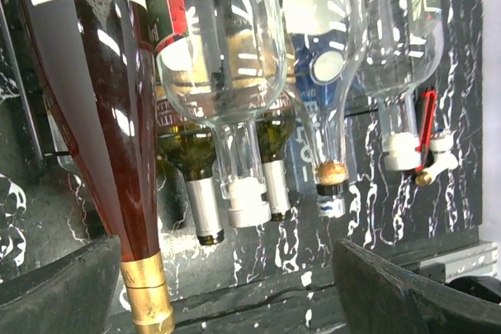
My fingers vs the wine bottle at (184, 138): how far apart, left to right (mm)? left 41 mm
How far must the jaws travel forward to reach the level of the wine bottle at (184, 138) (mm)? 182 mm
